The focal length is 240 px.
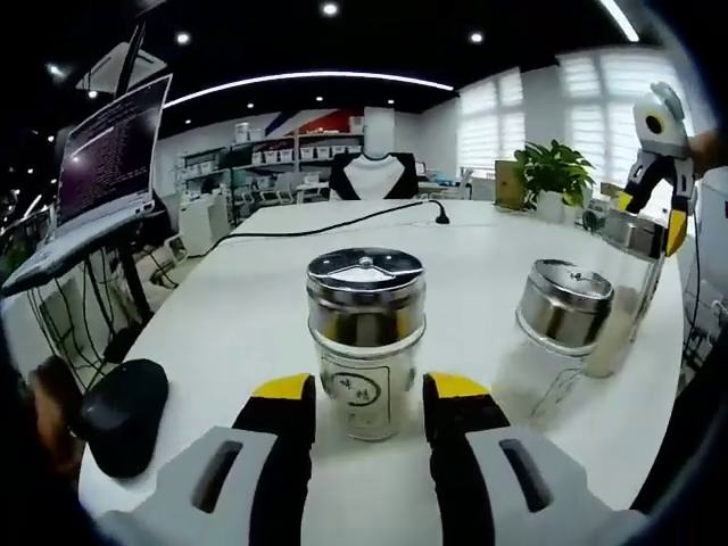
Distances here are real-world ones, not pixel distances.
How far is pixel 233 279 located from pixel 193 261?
3154 mm

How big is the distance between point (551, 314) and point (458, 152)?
14.974 feet

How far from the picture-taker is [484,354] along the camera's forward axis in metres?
0.159

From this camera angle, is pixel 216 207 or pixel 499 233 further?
pixel 216 207

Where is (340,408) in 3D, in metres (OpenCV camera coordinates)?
(-0.014, 0.063, 0.095)

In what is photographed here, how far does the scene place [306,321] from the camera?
20.5cm

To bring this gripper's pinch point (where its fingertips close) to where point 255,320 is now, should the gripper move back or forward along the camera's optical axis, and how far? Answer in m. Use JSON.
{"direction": "forward", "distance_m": 0.078}

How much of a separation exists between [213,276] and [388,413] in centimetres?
31.2

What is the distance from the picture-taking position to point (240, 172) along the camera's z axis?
298.3 centimetres

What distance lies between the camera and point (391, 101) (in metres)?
4.368

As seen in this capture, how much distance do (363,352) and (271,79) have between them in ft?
13.926

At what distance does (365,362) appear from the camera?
8.1cm

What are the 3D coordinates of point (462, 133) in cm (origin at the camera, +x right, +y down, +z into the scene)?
(162.1, -245.7, 356.7)

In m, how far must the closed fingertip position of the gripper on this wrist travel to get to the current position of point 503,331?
0.132

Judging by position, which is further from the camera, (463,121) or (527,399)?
(463,121)

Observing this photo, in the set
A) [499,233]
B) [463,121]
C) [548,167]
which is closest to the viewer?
[499,233]

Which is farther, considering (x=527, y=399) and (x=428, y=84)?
(x=428, y=84)

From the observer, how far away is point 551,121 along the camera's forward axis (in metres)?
1.780

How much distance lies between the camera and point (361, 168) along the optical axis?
48.01 inches

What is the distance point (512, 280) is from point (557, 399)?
23.4 cm

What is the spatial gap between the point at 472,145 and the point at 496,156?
2.163ft

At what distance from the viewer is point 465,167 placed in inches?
146.09

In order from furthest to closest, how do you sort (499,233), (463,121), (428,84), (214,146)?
(214,146) → (463,121) → (428,84) → (499,233)

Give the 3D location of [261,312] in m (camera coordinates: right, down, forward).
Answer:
(-0.109, 0.041, 0.215)

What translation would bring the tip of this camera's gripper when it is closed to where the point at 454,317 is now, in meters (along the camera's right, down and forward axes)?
(0.078, -0.007, 0.083)

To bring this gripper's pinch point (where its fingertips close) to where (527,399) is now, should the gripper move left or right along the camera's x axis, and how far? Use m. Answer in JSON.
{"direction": "right", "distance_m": 0.076}

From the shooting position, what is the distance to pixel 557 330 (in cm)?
6.9
